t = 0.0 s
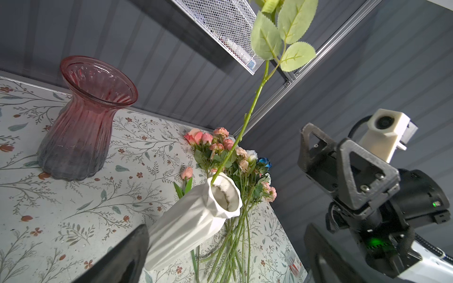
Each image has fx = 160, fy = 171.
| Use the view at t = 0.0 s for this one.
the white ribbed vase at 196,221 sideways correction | 44 millimetres to the left |
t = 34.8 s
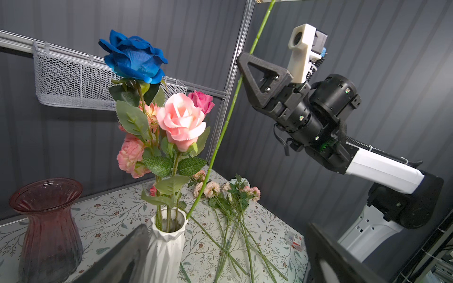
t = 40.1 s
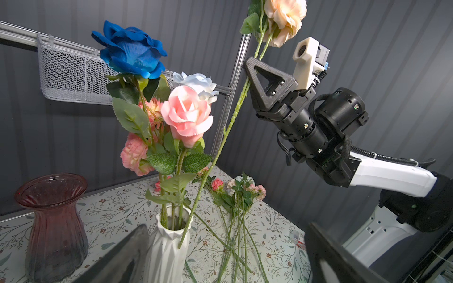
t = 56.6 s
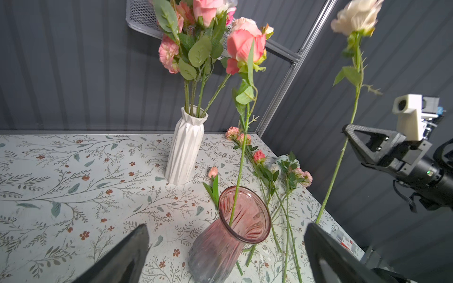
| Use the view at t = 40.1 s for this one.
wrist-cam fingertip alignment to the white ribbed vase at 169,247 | 106 millimetres to the left, 210 millimetres down |
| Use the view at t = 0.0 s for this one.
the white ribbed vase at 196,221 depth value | 236 millimetres |
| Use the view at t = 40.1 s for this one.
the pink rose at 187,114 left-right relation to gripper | left |
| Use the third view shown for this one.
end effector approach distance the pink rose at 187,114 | 96 millimetres |
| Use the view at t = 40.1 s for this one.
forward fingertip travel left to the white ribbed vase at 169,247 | 121 millimetres |
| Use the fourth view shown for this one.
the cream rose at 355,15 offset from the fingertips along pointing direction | 309 millimetres |
